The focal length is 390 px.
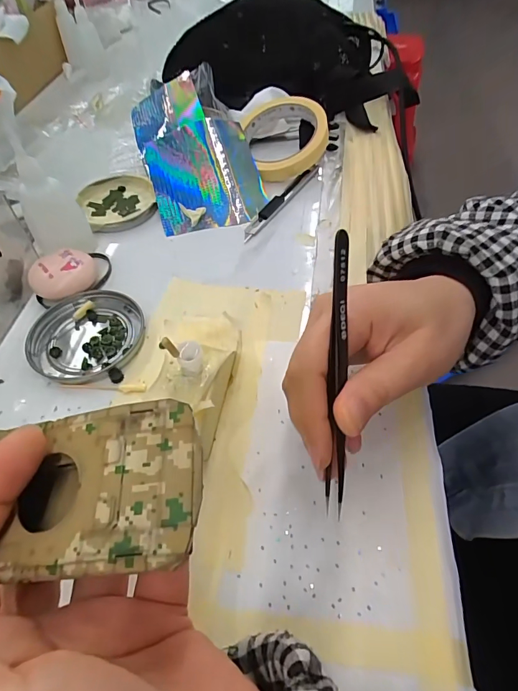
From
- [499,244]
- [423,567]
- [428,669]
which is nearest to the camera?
[428,669]

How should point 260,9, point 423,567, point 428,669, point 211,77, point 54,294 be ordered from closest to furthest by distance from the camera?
point 428,669
point 423,567
point 54,294
point 211,77
point 260,9

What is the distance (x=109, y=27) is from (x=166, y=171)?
568mm

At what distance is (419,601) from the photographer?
0.181m

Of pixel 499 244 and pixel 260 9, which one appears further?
pixel 260 9

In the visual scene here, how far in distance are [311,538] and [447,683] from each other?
0.250 ft

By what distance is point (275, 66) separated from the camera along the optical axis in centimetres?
49.0

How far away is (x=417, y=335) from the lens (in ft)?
0.610

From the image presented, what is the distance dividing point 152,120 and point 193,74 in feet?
0.228

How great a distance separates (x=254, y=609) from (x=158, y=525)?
0.103 m

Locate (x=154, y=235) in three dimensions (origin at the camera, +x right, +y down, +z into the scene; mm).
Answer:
(-94, -100, 355)

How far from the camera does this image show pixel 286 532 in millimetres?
201

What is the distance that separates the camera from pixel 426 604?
180 millimetres

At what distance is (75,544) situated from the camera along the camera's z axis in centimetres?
11.5

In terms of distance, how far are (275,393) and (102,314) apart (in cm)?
14.8

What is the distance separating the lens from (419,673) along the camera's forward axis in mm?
164

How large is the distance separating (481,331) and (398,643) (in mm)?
168

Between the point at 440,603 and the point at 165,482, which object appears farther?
the point at 440,603

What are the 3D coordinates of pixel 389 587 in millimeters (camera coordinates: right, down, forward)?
(61, 114, 185)

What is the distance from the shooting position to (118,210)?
380 mm

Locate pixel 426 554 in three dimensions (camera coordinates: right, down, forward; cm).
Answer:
(8.2, 10.3, 19.3)

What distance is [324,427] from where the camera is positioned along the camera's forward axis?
17.4 cm
